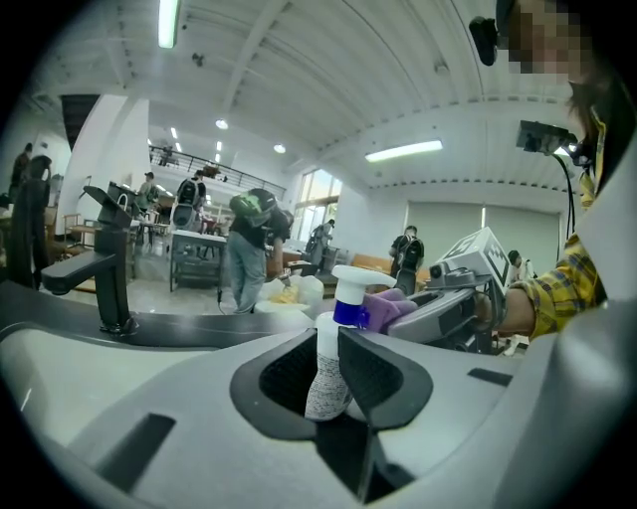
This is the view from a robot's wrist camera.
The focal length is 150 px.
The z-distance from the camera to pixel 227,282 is two hundred eighteen centimetres.
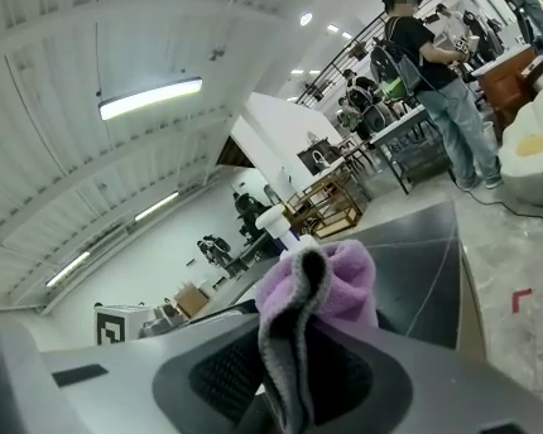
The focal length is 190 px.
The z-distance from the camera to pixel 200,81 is one hundred ninety-five centimetres.
